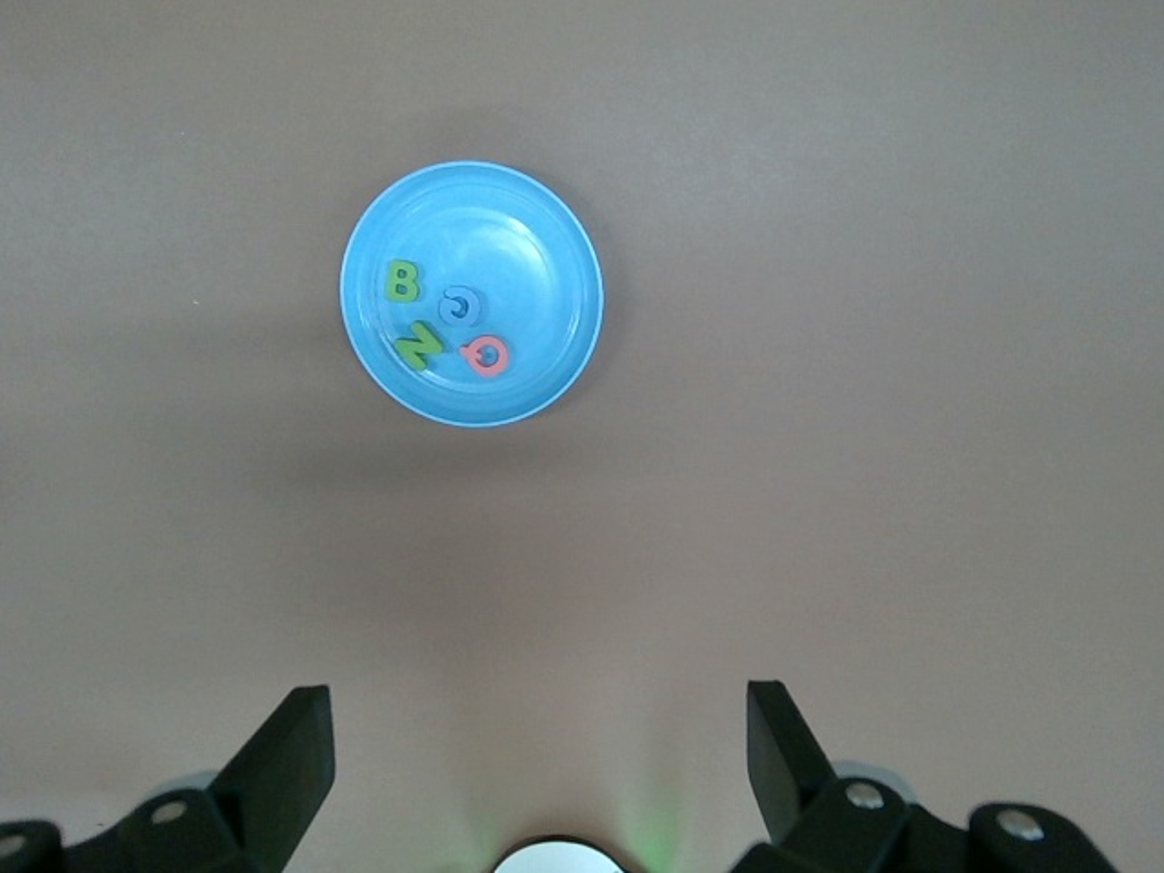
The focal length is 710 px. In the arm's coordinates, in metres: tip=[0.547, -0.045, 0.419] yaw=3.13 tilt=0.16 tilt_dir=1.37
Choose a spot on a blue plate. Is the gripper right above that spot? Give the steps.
Blue plate: at (470, 277)
Going straight down, the gripper lands at: (582, 372)
Offset right in the picture ≈ -0.087 m
Offset up in the picture ≈ 0.074 m
Picture right, in the arm's axes = (cos(yaw), sin(yaw)) = (cos(3.13), sin(3.13)) = (-1.000, 0.012)
Picture up, in the arm's axes = (-sin(yaw), cos(yaw)) = (-0.012, -1.000)
Move = offset right · picture right + offset up · picture up = -0.087 · (-1.000, 0.012) + 0.074 · (-0.012, -1.000) = (0.086, -0.075) m
New position = tip + move = (0.547, -0.045) + (0.086, -0.075) = (0.633, -0.120) m
Length of the move = √(0.086² + (-0.075)²) = 0.114 m
Lined up (within 0.02 m)? 0.114 ≥ 0.02, so no
